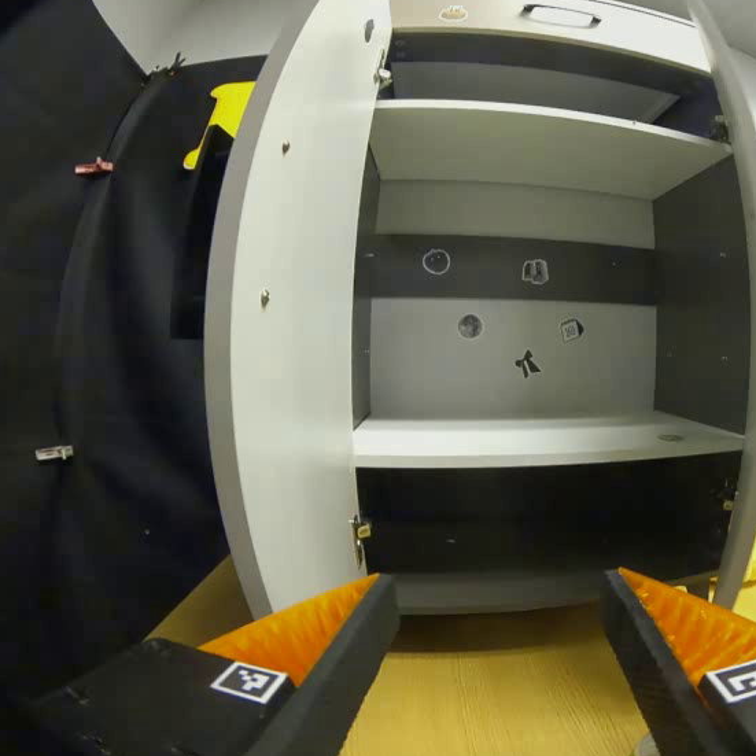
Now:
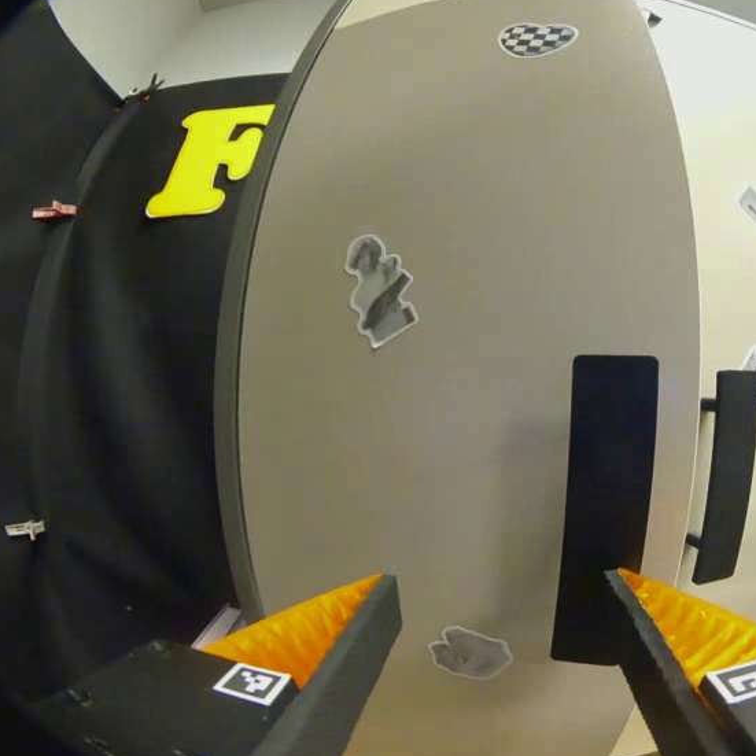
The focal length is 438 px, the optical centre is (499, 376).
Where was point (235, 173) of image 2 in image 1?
hidden
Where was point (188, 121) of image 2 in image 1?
[216, 92]
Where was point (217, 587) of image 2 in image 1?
hidden
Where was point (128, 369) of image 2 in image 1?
[167, 296]
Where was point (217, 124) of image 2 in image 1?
[240, 94]
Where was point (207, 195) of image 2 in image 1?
hidden
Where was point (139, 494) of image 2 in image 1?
[171, 406]
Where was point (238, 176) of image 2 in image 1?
hidden
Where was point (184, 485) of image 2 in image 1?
hidden
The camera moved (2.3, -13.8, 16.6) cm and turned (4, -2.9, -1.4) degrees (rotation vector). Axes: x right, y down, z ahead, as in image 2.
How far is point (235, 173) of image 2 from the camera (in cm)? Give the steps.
In image 1: hidden, so can't triangulate
Depth ≈ 65.2 cm
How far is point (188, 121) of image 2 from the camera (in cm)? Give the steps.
In image 1: (216, 92)
Lens distortion: too large to triangulate
Depth ≈ 61.2 cm
